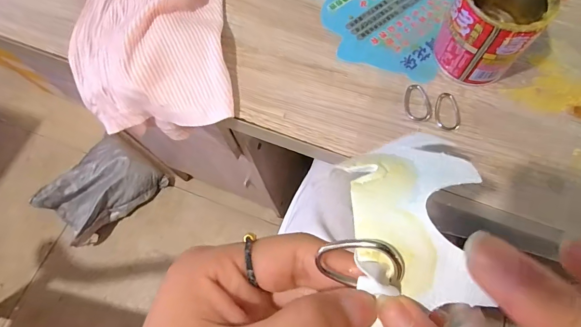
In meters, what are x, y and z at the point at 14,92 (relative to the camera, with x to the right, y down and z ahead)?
(-0.791, -0.207, 1.108)

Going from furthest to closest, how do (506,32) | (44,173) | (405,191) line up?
(44,173)
(506,32)
(405,191)

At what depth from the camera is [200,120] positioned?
0.934ft

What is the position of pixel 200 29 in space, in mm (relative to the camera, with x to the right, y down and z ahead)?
(-70, -108, 289)

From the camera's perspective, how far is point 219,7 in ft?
1.035

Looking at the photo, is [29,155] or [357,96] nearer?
[357,96]

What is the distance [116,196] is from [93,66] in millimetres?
729

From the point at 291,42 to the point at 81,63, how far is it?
0.166 m

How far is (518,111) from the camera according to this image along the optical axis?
0.270 metres

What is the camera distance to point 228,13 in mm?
315

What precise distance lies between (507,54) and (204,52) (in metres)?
0.228

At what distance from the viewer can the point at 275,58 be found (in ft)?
0.975

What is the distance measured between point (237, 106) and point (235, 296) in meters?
0.186

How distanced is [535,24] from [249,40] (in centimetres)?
21.6

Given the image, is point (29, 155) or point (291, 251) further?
point (29, 155)

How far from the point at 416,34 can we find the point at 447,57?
0.044m

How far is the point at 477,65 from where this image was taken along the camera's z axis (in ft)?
0.838

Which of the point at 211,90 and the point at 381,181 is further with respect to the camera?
the point at 211,90

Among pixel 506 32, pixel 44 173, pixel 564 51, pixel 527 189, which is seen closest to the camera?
pixel 506 32

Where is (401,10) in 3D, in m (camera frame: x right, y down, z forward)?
(0.101, -0.139, 0.308)

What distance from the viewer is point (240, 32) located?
0.308 metres

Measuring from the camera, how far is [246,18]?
313 millimetres

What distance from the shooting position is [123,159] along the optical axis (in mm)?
972
